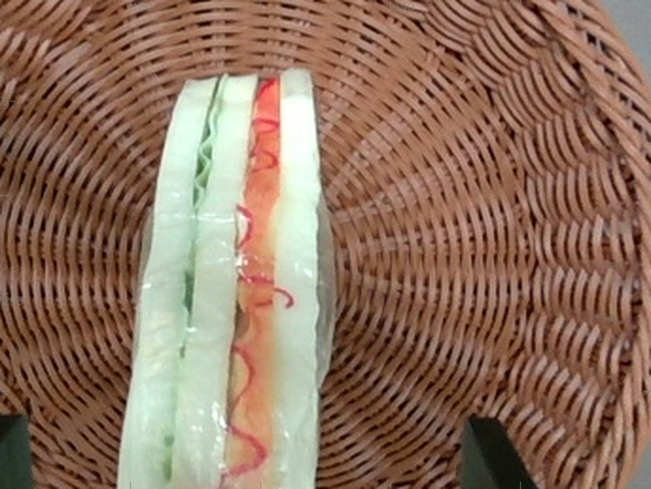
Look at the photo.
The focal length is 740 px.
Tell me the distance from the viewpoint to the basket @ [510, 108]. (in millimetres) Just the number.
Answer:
270
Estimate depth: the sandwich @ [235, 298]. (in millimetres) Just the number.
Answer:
201
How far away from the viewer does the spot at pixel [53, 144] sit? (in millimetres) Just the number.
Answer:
276
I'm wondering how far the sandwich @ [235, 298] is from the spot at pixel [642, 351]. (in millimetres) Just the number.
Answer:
135
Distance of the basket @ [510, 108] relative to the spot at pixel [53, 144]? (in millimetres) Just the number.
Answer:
173
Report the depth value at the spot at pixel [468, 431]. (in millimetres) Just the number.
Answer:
143
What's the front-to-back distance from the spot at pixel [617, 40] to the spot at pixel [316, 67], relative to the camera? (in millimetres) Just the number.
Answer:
42
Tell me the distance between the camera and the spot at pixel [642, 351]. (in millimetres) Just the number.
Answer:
243
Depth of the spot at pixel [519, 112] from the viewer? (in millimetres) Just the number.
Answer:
269
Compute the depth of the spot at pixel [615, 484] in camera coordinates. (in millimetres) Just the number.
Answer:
255
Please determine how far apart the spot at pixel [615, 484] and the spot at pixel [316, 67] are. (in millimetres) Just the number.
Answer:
178
